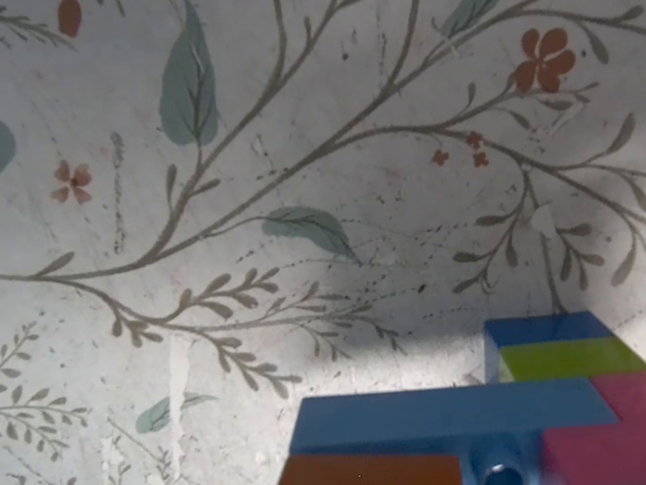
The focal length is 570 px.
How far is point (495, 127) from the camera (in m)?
0.149
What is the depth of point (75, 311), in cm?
15.4
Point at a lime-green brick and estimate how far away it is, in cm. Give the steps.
Position in the image: (580, 358)
Edges: (500, 365), (636, 354)
Apparent span = sqrt((636 - 500)^2 + (365 - 354)^2) = 136 px
True span ≈ 3.2 cm
Depth = focal length * true span / apparent span = 570 * 3.2 / 136 = 13.4 cm
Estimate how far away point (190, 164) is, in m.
0.146
